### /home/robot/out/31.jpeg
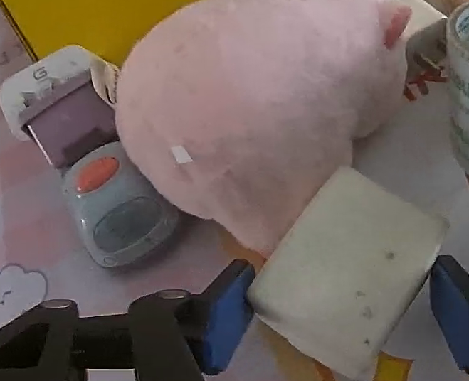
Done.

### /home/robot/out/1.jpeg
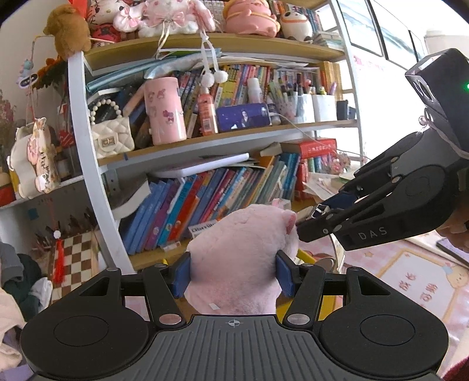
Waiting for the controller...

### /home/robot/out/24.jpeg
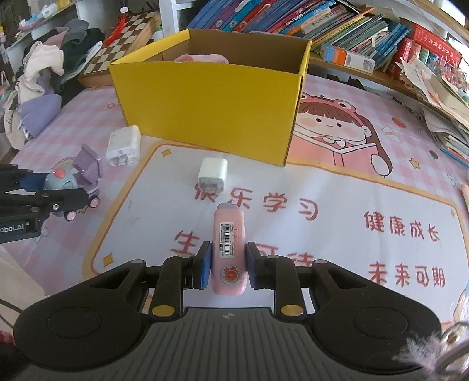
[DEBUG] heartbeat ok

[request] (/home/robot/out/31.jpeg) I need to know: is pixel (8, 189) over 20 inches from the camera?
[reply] no
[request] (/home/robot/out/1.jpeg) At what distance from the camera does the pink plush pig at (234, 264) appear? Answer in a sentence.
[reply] The distance from the camera to the pink plush pig at (234, 264) comes out to 4.9 inches.
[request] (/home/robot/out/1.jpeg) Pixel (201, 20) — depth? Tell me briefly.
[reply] The depth at pixel (201, 20) is 16.7 inches.
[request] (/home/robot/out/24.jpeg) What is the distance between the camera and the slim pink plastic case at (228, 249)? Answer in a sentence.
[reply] The camera sees the slim pink plastic case at (228, 249) at a depth of 5.7 inches.
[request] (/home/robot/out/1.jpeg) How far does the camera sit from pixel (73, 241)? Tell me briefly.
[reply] Pixel (73, 241) sits 18.5 inches from the camera.
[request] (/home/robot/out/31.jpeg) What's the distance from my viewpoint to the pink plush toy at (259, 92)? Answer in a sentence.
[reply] The pink plush toy at (259, 92) sits 5.8 inches from the camera.
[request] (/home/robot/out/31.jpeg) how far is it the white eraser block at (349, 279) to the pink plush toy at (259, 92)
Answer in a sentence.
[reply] The vector from the white eraser block at (349, 279) to the pink plush toy at (259, 92) has a length of 2.3 inches.
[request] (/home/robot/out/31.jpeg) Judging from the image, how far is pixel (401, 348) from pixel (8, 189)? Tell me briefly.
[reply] Pixel (401, 348) and pixel (8, 189) are 7.6 inches apart.
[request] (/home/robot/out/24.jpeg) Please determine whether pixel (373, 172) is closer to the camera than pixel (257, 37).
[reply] yes
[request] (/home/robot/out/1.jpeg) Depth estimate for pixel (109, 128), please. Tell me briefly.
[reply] The distance between the lens and pixel (109, 128) is 17.1 inches.
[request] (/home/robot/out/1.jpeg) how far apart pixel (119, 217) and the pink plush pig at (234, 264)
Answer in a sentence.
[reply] A string stretched from pixel (119, 217) to the pink plush pig at (234, 264) would measure 19.3 inches.
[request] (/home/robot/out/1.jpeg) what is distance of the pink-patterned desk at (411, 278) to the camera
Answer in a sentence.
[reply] Relative to the camera, the pink-patterned desk at (411, 278) sits at a depth of 13.7 inches.
